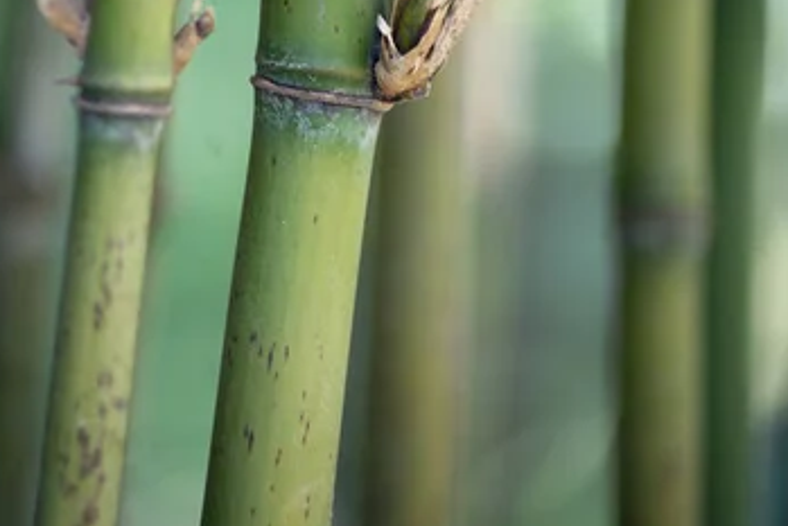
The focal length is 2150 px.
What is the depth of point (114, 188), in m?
0.470
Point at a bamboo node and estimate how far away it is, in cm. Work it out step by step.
Position in the image: (321, 95)
Edge pixels: (251, 82), (391, 107)
Apparent size = √((391 - 251)² + (107 - 82)²) = 142 px
Actual size ≈ 2.9 cm
Depth = focal length · actual size / apparent size = 2150 · 2.9 / 142 = 43.9 cm
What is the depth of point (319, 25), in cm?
43.4
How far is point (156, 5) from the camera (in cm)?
46.3
